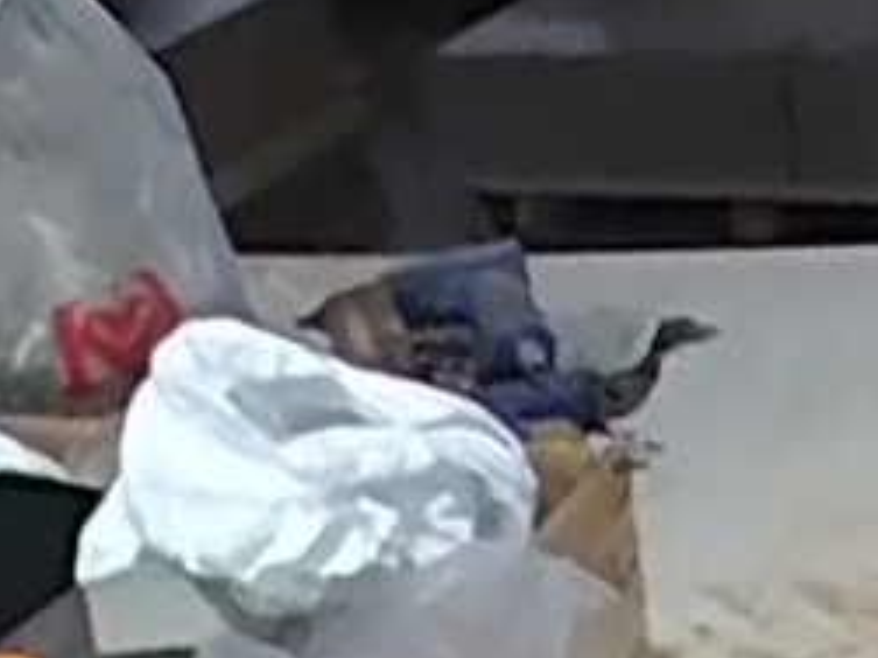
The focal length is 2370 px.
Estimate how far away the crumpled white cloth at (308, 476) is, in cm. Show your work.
Endpoints: (130, 400), (529, 534)
Actual size ≈ 14.6 cm
Size in the image = √((529 - 130)² + (534 - 400)²) = 421 px
Depth = focal length · actual size / size in the image = 2370 · 14.6 / 421 = 82.2 cm
